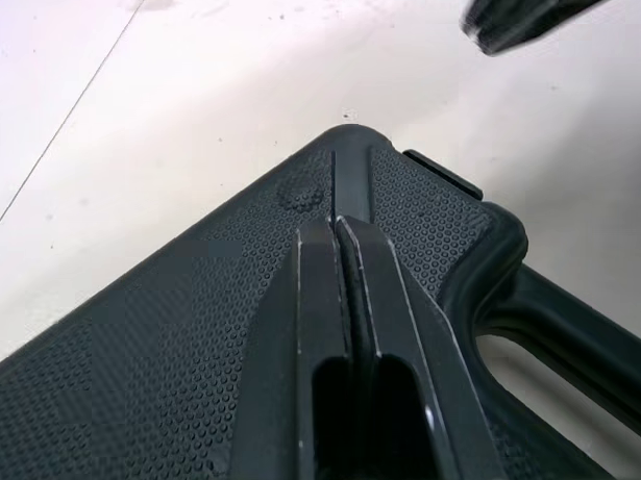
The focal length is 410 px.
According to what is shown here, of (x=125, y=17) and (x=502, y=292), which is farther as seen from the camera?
(x=125, y=17)

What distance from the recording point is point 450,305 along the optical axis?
9.5 cm

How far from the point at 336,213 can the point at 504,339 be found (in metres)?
0.068

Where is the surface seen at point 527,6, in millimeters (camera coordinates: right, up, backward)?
(53, 60, -103)

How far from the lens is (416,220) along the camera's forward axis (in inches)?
4.39

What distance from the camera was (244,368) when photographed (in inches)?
2.30

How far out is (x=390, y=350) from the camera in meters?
0.057

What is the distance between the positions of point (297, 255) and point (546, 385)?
93mm

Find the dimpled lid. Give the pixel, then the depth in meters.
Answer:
[148,355], 0.098 meters

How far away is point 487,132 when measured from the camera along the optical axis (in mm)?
207

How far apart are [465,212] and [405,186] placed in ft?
0.064

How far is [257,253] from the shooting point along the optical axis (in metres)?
0.114

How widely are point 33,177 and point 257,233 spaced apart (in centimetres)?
19.1

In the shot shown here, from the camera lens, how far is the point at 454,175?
0.459ft

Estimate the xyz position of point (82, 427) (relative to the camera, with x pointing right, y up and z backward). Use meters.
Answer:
(-0.052, -0.041, -0.089)

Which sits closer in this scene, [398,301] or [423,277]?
[398,301]

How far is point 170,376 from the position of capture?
0.304 feet

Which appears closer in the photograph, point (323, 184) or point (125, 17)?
point (323, 184)
